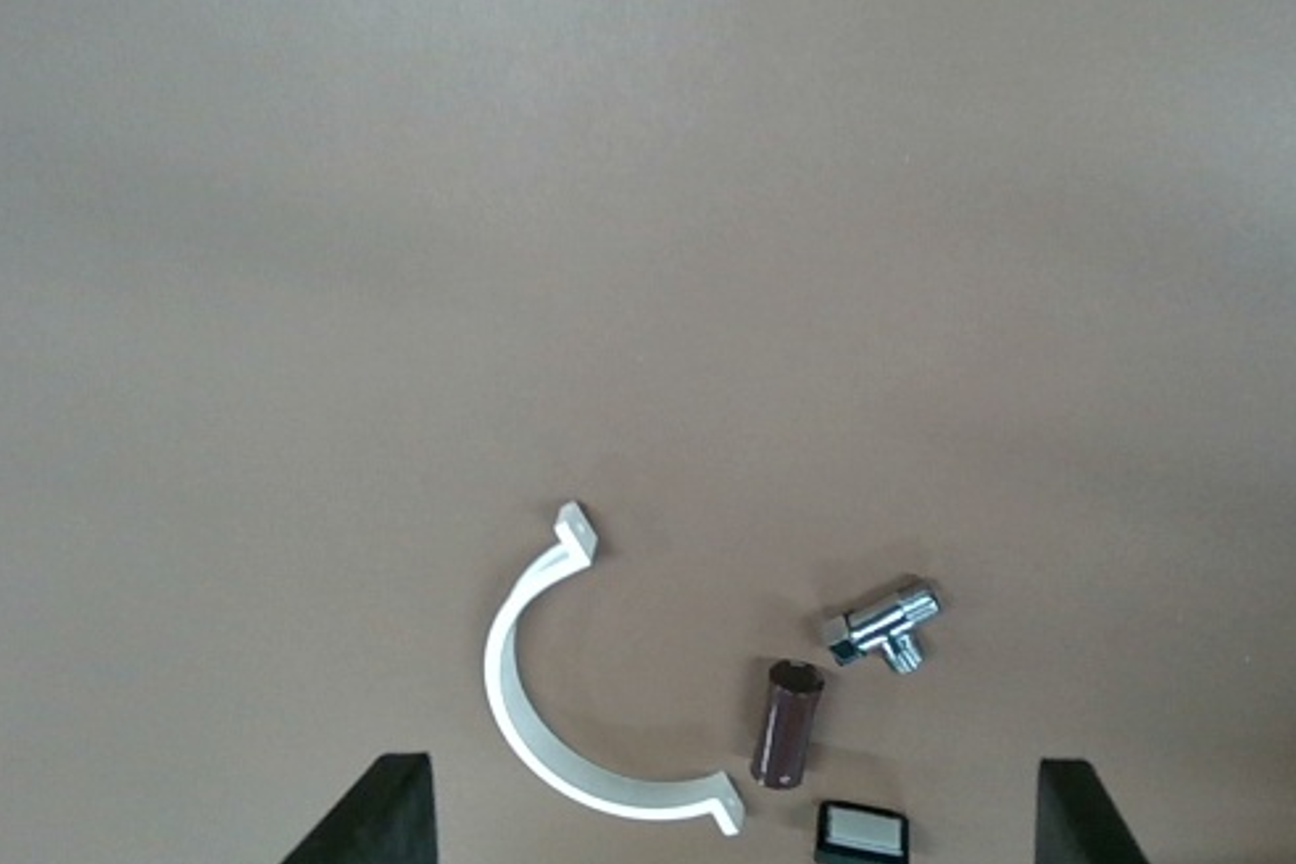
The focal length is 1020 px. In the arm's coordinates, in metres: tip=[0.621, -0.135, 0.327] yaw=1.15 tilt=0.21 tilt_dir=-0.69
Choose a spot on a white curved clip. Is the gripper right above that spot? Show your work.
White curved clip: pixel (628, 799)
Spot straight below the gripper: (815, 360)
Error right in the picture ≈ -0.105 m
Error up in the picture ≈ -0.242 m
Picture right, in the arm's axes = (cos(yaw), sin(yaw)) = (cos(1.15), sin(1.15)) = (0.408, 0.913)
Picture up, in the arm's axes = (-sin(yaw), cos(yaw)) = (-0.913, 0.408)
Move = error right × picture right + error up × picture up = -0.105 × (0.408, 0.913) + (-0.242) × (-0.913, 0.408) = (0.178, -0.195) m
Target = tip + move = (0.621, -0.135) + (0.178, -0.195) = (0.799, -0.330) m
Distance to move = √(0.178² + (-0.195)²) = 0.264 m
Lined up (within 0.02 m)? 0.264 ≥ 0.02, so no
